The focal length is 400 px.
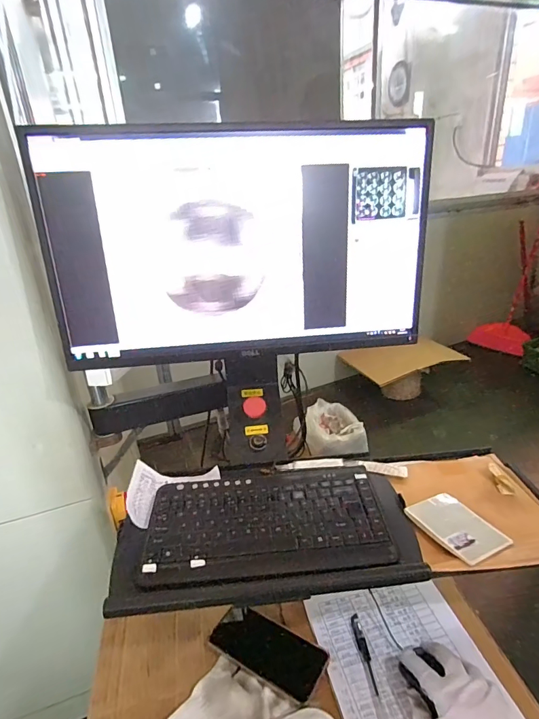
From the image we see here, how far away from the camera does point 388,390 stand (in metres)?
2.150

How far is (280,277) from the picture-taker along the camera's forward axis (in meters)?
0.606

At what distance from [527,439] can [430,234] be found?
4.122 ft

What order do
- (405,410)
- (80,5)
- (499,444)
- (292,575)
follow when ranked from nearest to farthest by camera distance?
(292,575) → (80,5) → (499,444) → (405,410)

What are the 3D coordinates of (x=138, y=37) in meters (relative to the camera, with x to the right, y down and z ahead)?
(-0.713, -1.754, 2.208)

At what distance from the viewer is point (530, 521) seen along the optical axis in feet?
1.784

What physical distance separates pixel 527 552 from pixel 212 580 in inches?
15.18

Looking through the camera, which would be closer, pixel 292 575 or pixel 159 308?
pixel 292 575

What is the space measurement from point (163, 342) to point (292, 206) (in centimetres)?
27.5

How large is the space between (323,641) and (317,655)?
22 mm

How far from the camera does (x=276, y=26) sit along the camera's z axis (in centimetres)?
204.4

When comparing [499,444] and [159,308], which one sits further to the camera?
[499,444]

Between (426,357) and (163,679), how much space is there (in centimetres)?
196.1

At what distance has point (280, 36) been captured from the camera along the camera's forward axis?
206.8cm

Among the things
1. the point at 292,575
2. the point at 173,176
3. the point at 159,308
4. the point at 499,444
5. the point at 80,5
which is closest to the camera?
the point at 292,575

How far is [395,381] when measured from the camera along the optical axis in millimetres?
2146

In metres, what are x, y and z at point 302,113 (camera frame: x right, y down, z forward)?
(0.189, -1.413, 2.325)

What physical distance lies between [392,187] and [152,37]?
2.369m

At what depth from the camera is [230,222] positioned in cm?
57.0

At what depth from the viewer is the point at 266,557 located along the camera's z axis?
0.500 metres

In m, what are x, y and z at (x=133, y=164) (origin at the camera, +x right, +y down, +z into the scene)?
(-0.179, -0.256, 0.533)

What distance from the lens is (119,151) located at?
20.73 inches

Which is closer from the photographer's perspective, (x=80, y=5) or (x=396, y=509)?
(x=396, y=509)
